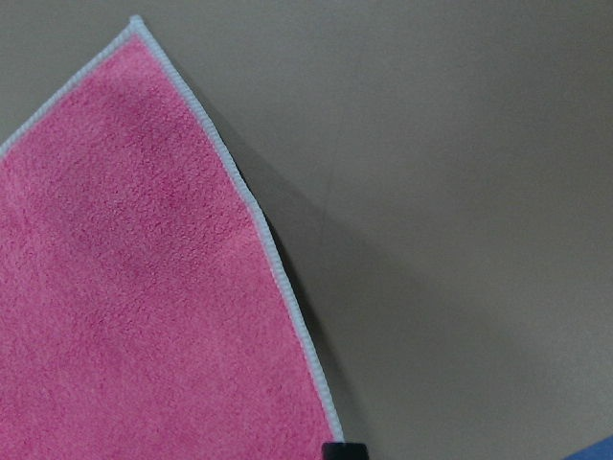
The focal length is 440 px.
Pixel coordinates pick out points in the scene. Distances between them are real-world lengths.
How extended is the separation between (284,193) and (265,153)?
0.022 meters

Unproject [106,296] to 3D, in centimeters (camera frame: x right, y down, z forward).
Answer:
(-10.8, 3.7, 23.8)

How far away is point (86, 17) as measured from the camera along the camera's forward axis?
0.239 meters

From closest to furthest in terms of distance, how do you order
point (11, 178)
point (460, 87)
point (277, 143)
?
point (460, 87)
point (277, 143)
point (11, 178)

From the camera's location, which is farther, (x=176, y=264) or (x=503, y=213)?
(x=176, y=264)

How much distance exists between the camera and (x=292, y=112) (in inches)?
8.63

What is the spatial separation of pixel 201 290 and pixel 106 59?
134mm

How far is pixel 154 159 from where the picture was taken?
0.231 m

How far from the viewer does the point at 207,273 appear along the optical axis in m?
0.226

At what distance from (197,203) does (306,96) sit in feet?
0.253

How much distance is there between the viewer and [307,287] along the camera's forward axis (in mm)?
226

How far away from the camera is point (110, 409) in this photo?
241 mm

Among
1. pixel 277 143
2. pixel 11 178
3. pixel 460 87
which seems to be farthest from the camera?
pixel 11 178

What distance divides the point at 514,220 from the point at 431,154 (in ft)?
0.159

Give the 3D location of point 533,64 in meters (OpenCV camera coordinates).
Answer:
(0.099, -0.072, 0.194)

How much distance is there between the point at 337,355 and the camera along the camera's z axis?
8.92 inches

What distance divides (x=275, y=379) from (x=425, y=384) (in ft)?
0.245

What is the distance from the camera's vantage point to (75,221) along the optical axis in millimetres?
242

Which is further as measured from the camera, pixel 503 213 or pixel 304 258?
pixel 304 258

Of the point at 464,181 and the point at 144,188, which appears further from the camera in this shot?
the point at 144,188

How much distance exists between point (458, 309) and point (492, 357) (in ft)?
0.093

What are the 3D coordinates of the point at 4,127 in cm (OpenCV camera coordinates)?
(-17.6, -5.9, 25.6)

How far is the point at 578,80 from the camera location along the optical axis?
0.191 metres
